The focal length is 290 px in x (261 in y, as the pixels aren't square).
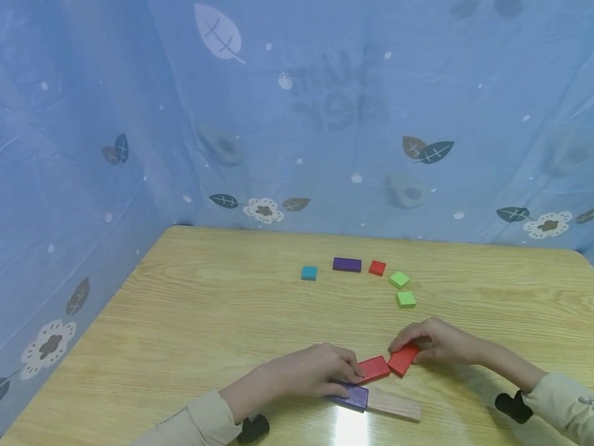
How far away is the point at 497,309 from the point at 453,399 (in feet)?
0.696

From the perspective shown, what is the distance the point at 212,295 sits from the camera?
58.2 cm

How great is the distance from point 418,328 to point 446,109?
381mm

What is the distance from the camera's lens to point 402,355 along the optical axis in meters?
0.454

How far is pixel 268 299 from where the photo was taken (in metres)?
0.566

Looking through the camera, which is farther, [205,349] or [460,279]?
[460,279]

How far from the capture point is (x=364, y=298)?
55.6cm

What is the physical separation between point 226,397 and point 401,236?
50.8 centimetres

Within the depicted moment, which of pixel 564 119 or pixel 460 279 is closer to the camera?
pixel 564 119

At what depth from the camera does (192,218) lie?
0.763m

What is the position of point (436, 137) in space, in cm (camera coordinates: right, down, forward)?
(23.8, -16.1, 47.6)

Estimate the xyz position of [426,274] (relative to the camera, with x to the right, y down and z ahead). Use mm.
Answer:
(273, 121, 589)

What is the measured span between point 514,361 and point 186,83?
653 millimetres

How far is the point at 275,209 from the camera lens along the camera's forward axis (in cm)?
67.0

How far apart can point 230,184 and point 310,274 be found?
27.3 cm

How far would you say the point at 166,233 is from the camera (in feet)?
2.451

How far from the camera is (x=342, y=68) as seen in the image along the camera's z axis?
426 mm

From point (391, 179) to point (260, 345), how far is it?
412 millimetres

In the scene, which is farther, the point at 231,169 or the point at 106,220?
the point at 231,169

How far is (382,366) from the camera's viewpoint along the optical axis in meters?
0.444

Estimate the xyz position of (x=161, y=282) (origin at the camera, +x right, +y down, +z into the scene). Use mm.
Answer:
(-280, 136, 619)
